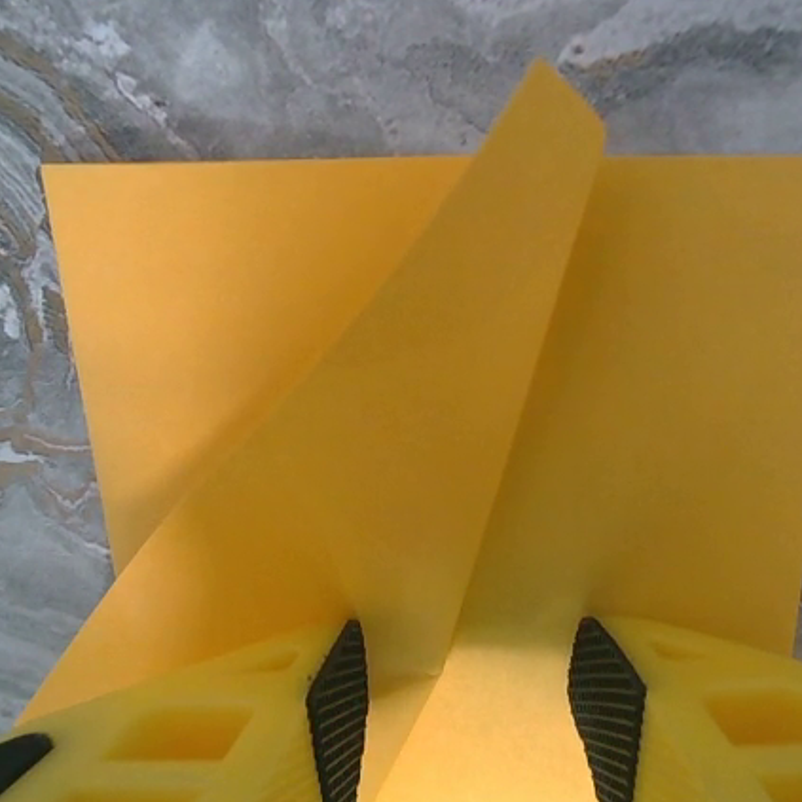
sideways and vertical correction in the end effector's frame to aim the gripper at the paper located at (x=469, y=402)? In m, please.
left by 0.001 and up by 0.032
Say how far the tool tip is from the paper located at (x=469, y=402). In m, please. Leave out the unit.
0.033
